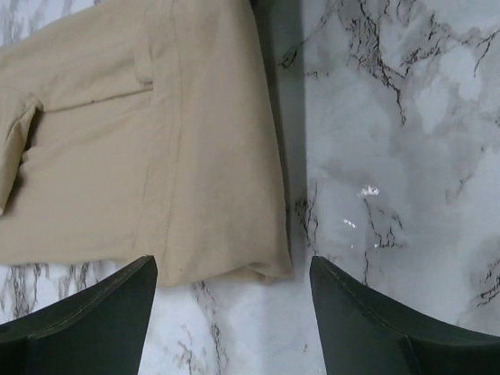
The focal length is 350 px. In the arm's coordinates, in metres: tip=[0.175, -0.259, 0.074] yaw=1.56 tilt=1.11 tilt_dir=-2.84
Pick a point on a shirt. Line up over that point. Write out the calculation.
Shirt: pixel (117, 153)
Spot straight below the gripper: (272, 266)
Offset right in the picture ≈ -0.137 m
Offset up in the picture ≈ 0.090 m
Picture right, in the arm's axes = (cos(yaw), sin(yaw)) = (cos(1.56), sin(1.56)) = (0.011, 1.000)
Picture up, in the arm's axes = (-sin(yaw), cos(yaw)) = (-1.000, 0.011)
Move = offset right * picture right + offset up * picture up = -0.137 * (0.011, 1.000) + 0.090 * (-1.000, 0.011) = (-0.092, -0.136) m
Target = tip + move = (0.175, -0.259) + (-0.092, -0.136) = (0.083, -0.395) m
Length of the move = sqrt((-0.092)^2 + (-0.136)^2) = 0.164 m
Lined up to begin with (within 0.02 m)? 0.164 >= 0.02, so no
